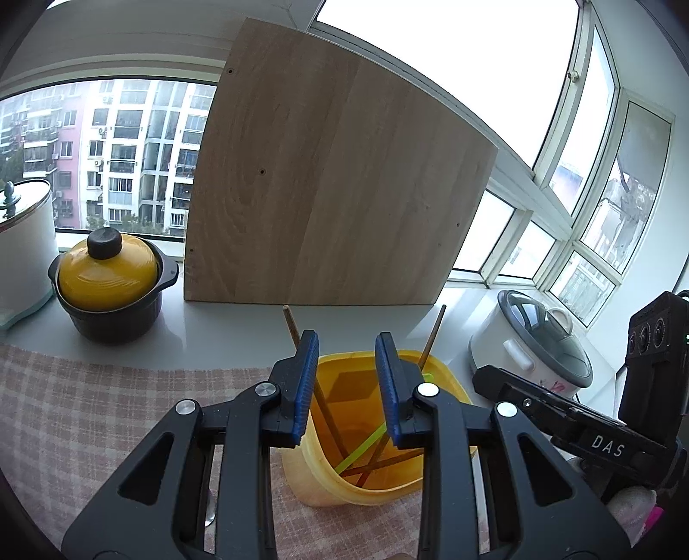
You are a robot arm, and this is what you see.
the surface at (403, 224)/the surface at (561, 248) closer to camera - The surface at (403, 224)
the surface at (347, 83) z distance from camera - 30.0 centimeters
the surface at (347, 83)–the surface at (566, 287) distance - 164.4 centimeters
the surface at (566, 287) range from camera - 118.9 centimeters
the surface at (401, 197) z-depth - 43.5 centimeters
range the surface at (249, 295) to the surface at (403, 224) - 29.4 centimeters
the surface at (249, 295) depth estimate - 39.9 centimeters
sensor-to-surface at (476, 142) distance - 44.7 centimeters
